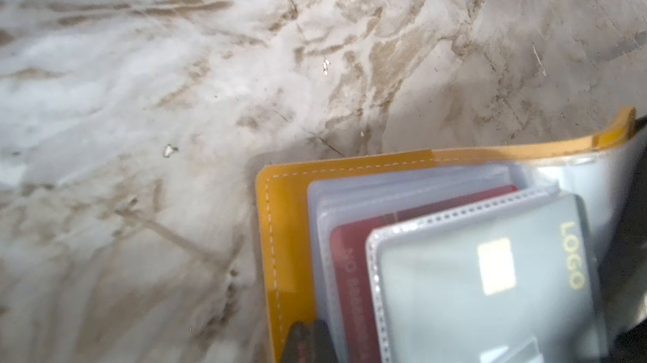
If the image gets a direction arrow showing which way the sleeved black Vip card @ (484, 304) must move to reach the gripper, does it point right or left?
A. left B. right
A.
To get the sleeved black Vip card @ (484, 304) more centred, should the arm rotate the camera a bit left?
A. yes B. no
B.
